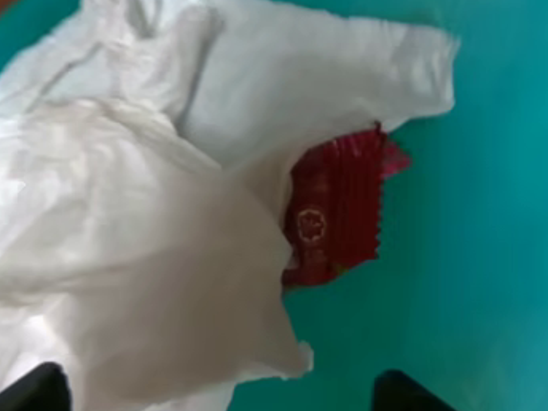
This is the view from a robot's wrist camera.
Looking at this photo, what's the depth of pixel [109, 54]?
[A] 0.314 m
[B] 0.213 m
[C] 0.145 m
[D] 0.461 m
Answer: C
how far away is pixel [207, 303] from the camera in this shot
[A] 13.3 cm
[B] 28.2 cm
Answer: A
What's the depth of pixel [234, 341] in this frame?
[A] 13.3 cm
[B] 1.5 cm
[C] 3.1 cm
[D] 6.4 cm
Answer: A
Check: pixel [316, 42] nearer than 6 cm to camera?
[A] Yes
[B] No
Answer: B
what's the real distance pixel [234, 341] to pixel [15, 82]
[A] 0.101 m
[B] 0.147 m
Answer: A
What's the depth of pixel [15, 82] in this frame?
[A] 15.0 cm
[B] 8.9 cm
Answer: A
